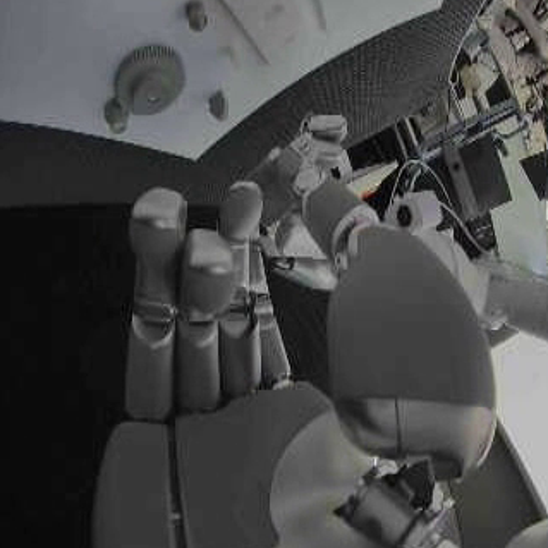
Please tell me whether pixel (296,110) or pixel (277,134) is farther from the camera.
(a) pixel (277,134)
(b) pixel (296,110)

(a)

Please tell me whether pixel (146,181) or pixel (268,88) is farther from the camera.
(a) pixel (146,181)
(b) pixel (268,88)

(a)

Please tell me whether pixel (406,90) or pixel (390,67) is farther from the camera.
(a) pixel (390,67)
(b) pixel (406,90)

(b)

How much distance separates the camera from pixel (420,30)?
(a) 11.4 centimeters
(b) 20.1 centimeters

(b)

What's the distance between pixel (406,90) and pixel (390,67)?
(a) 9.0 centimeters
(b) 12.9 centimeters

(b)

